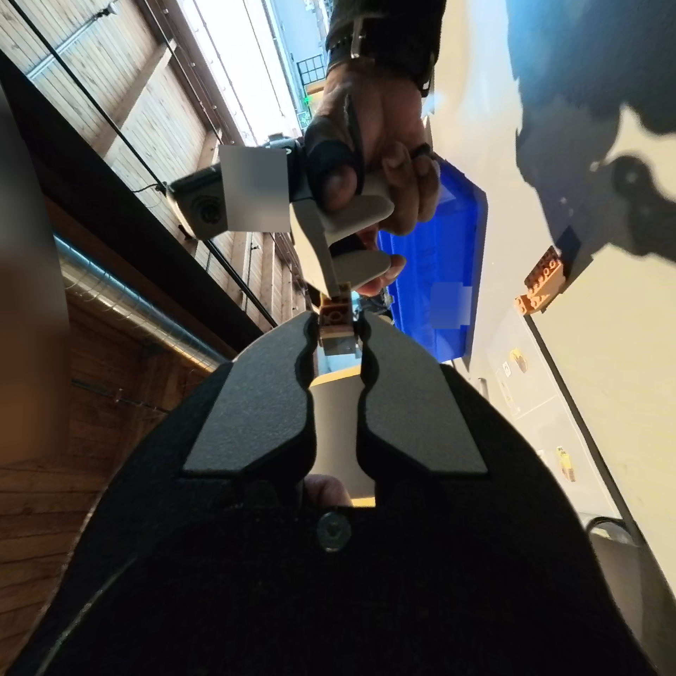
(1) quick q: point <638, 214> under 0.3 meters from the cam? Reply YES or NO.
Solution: YES.
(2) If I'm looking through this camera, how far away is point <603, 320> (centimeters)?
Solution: 18 centimeters.
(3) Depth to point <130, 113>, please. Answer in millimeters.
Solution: 3286 millimeters.
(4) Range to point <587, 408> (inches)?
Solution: 8 inches.
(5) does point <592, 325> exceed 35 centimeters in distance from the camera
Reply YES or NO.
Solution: NO.
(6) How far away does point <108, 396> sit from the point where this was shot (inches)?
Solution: 103 inches.
